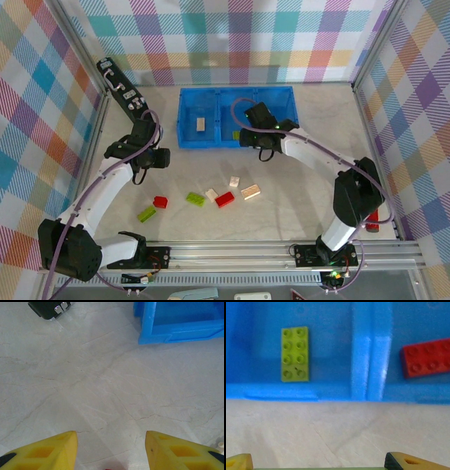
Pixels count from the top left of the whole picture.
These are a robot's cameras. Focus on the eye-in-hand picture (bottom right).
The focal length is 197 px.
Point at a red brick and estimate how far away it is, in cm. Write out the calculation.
Position in the image: (439, 355)
Edges: (436, 340), (441, 372)
Size in pixels = sqrt((441 - 436)**2 + (372 - 340)**2) = 32 px
True size ~ 3.2 cm
Depth = focal length * true size / size in pixels = 197 * 3.2 / 32 = 19.7 cm
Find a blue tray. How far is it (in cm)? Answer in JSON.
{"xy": [284, 392], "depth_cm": 18.1}
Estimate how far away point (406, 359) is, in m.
0.196
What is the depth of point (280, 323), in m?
0.246
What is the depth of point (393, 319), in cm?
22.1
